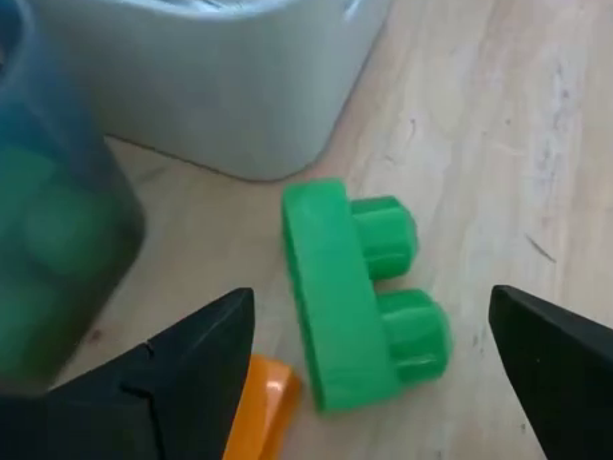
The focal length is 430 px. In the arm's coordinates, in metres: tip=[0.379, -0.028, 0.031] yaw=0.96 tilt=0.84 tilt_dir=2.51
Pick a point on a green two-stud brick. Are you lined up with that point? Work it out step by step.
Green two-stud brick: pixel (353, 294)
Spot straight below the gripper: (367, 309)
Gap right in the image ~ -0.004 m
Gap up in the image ~ 0.004 m
Image right, in the arm's axes = (cos(yaw), sin(yaw)) = (cos(0.96), sin(0.96)) = (0.574, 0.819)
Image up, in the arm's axes = (-sin(yaw), cos(yaw)) = (-0.819, 0.574)
Move = gap right * image right + gap up * image up = -0.004 * (0.574, 0.819) + 0.004 * (-0.819, 0.574) = (-0.006, -0.001) m
Target = tip + move = (0.379, -0.028) + (-0.006, -0.001) = (0.373, -0.029) m
Length of the move = sqrt((-0.006)**2 + (-0.001)**2) = 0.006 m
Lined up (within 0.02 m)? 0.006 < 0.02, so yes
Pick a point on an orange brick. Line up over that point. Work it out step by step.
Orange brick: pixel (262, 397)
Spot straight below the gripper: (367, 309)
Gap right in the image ~ -0.028 m
Gap up in the image ~ -0.021 m
Image right, in the arm's axes = (cos(yaw), sin(yaw)) = (cos(0.96), sin(0.96)) = (0.574, 0.819)
Image up, in the arm's axes = (-sin(yaw), cos(yaw)) = (-0.819, 0.574)
Move = gap right * image right + gap up * image up = -0.028 * (0.574, 0.819) + (-0.021) * (-0.819, 0.574) = (0.001, -0.035) m
Target = tip + move = (0.379, -0.028) + (0.001, -0.035) = (0.380, -0.063) m
Length of the move = sqrt(0.001**2 + (-0.035)**2) = 0.035 m
Lined up to begin with (within 0.02 m)? 0.035 >= 0.02, so no
